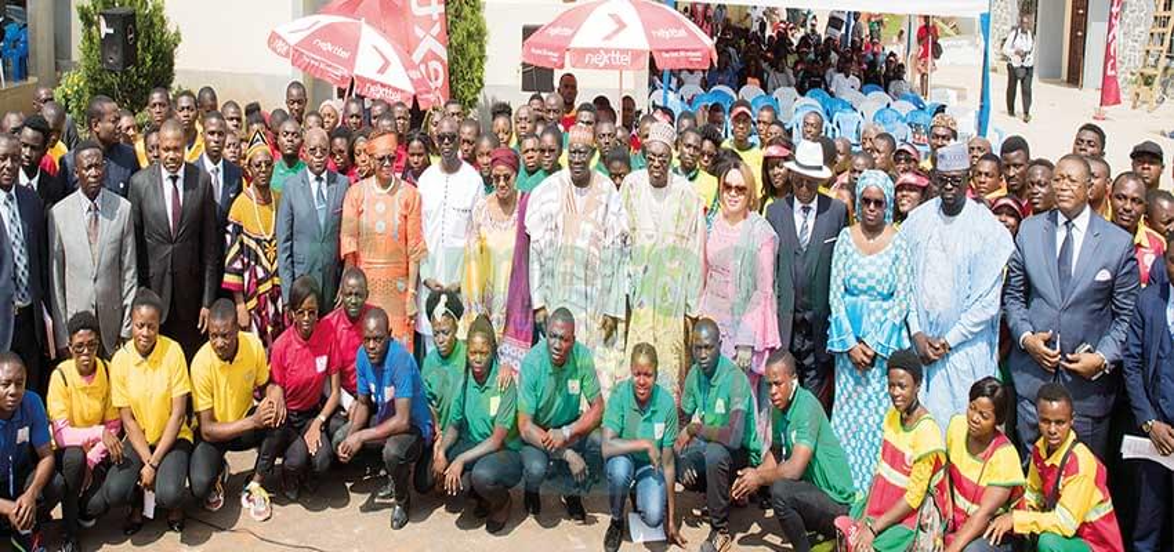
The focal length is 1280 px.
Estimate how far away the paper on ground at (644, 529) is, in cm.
618.8
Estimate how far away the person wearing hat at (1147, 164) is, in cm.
756.6
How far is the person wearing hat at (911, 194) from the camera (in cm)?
703.9
